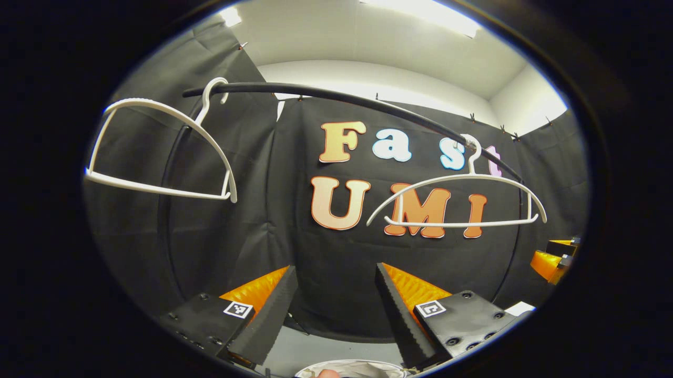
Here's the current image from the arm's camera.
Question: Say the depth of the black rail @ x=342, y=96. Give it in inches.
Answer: About 8.2 in.

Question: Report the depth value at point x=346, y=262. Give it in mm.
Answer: Approximately 861 mm.

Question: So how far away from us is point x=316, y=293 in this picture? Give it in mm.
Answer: Maybe 860 mm.

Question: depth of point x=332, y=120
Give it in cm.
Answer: About 105.7 cm from the camera.

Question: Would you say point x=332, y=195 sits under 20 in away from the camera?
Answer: No

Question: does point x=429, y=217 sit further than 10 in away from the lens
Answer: Yes

